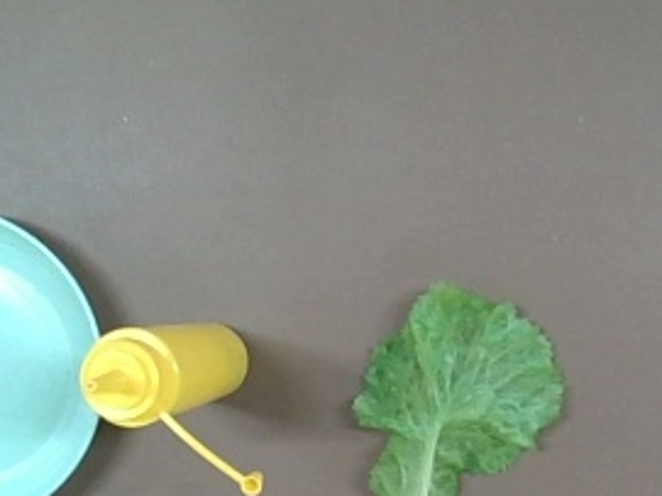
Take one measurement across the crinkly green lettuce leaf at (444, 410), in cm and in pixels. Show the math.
True size ≈ 14.1 cm
Edges: (374, 495), (523, 316)
Size in pixels = √((523 - 374)² + (495 - 316)²) = 233 px
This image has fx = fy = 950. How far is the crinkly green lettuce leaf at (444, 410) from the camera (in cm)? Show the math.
Distance = focal length × true size / size in pixels = 950 × 14.1 / 233 = 57.5 cm
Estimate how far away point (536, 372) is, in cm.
57.7
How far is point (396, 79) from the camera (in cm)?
57.1
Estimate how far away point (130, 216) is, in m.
0.58
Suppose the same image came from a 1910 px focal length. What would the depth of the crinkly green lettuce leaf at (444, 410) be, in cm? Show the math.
Distance = focal length × true size / size in pixels = 1910 × 14.1 / 233 = 115.6 cm
